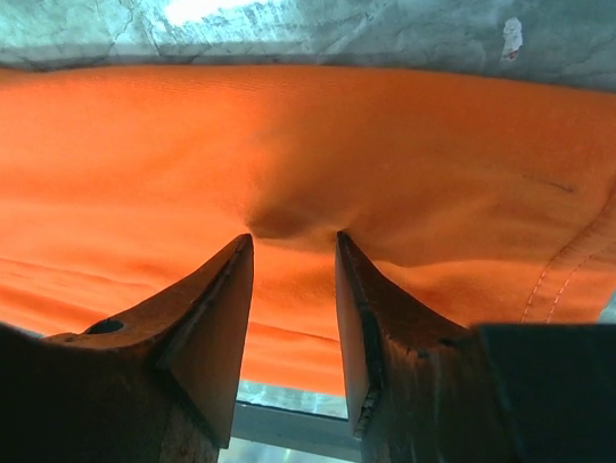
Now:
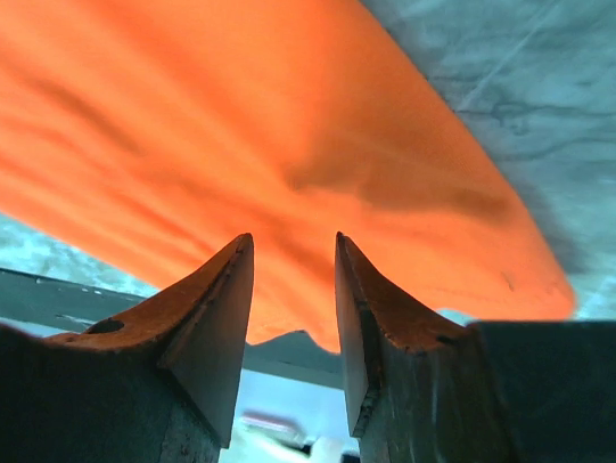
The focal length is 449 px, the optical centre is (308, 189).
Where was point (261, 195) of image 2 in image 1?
hidden
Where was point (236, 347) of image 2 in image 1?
on the gripper
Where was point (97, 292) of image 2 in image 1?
hidden
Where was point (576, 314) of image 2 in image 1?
hidden
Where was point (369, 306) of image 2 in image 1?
on the gripper
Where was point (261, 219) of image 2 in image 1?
hidden
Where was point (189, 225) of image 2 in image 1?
hidden
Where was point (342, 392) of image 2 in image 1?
[345, 462]
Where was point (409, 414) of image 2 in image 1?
on the gripper
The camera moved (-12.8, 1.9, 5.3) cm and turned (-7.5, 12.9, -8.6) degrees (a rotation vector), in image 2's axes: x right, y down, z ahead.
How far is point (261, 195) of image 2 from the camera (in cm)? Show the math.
Match in image 1: hidden, so can't triangulate
Depth ≈ 16.8 cm
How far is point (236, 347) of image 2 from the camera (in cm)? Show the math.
Match in image 1: it moves with the camera, so can't triangulate
Depth ≈ 12.1 cm
